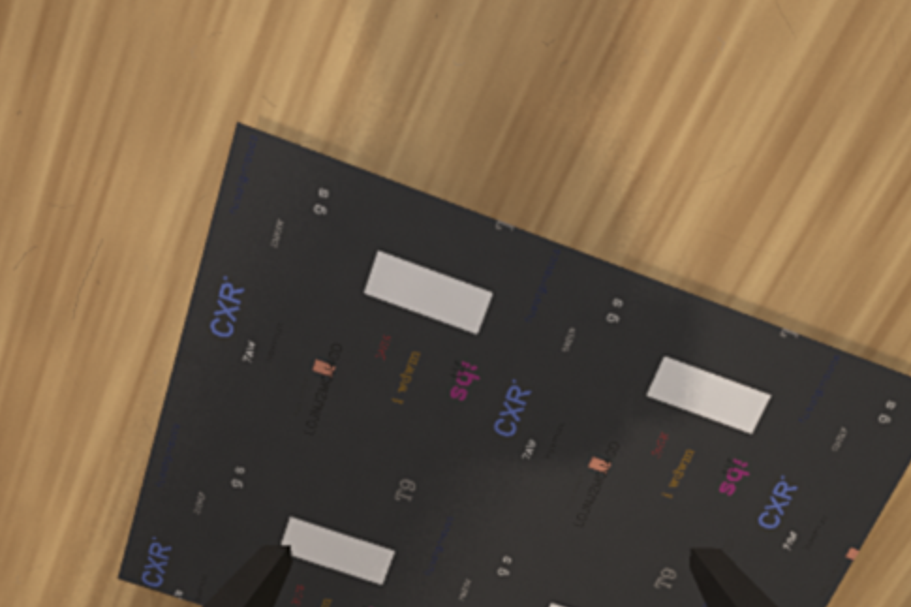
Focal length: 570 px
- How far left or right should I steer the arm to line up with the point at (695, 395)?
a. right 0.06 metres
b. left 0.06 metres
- a
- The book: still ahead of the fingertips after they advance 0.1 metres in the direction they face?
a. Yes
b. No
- b
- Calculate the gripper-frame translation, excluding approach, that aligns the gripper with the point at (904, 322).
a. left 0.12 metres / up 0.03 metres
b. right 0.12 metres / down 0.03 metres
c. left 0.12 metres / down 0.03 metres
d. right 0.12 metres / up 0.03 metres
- d
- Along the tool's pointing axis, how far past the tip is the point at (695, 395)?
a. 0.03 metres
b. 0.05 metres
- b
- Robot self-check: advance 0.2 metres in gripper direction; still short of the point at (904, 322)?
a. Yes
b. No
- b
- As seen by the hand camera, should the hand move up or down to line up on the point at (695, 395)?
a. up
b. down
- a
